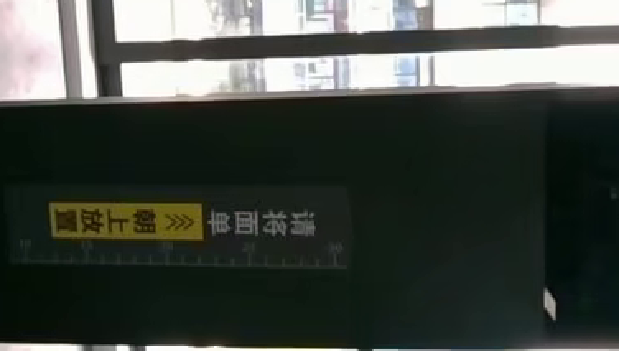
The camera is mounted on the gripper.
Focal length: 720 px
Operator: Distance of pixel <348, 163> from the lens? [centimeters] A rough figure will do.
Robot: 43cm
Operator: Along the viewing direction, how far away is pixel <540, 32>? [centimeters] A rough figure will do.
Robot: 265cm
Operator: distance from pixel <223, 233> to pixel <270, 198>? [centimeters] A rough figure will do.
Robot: 4cm
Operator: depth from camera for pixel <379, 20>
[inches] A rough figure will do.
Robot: 107in
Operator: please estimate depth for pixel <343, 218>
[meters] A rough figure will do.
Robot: 0.44m
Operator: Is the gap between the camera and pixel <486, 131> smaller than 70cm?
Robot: yes
